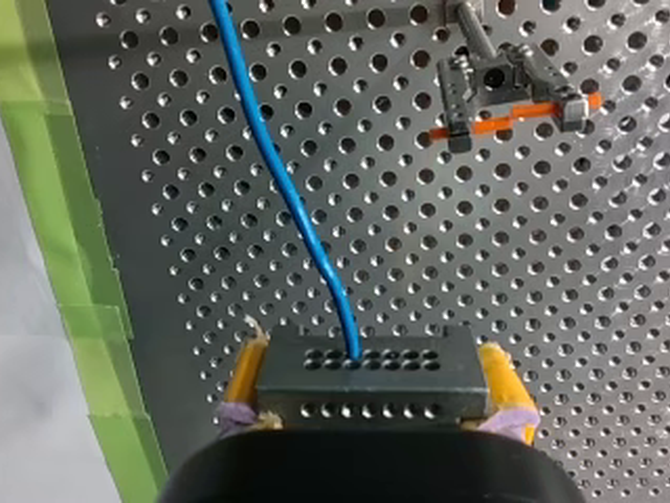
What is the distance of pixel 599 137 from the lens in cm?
31.5

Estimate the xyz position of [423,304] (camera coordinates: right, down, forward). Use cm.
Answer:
(5.3, 3.2, 37.4)

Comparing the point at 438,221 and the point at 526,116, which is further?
the point at 438,221

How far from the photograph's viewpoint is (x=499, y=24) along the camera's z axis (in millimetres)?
295

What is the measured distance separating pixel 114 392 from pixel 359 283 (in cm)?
19.1

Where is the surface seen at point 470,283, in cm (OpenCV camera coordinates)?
(7.9, 1.9, 36.4)

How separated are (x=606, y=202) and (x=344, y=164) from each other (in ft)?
0.462

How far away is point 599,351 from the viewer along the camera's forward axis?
38.1 centimetres

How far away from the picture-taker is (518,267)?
35.6cm

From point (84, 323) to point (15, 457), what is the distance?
153 millimetres

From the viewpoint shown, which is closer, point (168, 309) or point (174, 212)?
point (174, 212)

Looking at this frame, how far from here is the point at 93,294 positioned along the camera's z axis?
39.4cm

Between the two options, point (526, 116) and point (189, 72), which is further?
point (189, 72)

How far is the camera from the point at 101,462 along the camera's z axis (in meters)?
0.471

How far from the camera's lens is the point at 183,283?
38.4cm

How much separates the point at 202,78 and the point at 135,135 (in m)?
0.050

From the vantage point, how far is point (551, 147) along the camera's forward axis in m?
0.320
